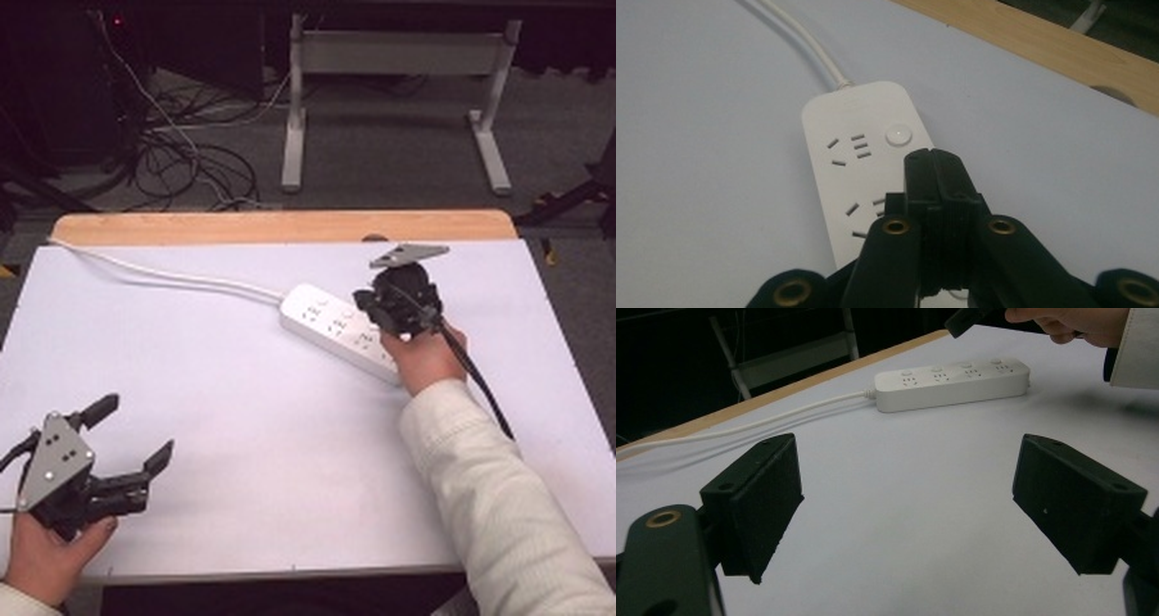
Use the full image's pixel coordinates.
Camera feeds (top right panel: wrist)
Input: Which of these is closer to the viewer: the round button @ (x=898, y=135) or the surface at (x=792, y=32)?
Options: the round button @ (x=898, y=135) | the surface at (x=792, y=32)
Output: the round button @ (x=898, y=135)
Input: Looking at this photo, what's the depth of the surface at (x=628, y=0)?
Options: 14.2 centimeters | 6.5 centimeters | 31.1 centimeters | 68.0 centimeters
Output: 31.1 centimeters
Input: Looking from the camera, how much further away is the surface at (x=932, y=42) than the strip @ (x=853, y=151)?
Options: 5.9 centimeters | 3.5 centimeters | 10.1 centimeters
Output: 10.1 centimeters
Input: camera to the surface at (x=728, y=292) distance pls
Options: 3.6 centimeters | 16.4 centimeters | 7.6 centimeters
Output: 16.4 centimeters
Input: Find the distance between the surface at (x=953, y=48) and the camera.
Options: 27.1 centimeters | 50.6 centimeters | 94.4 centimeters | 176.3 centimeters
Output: 27.1 centimeters
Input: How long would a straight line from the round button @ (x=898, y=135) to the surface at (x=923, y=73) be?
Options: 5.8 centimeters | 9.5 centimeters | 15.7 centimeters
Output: 9.5 centimeters
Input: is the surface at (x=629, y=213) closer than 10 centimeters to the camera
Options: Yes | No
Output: No
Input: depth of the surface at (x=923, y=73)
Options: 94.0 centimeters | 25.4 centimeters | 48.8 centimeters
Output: 25.4 centimeters
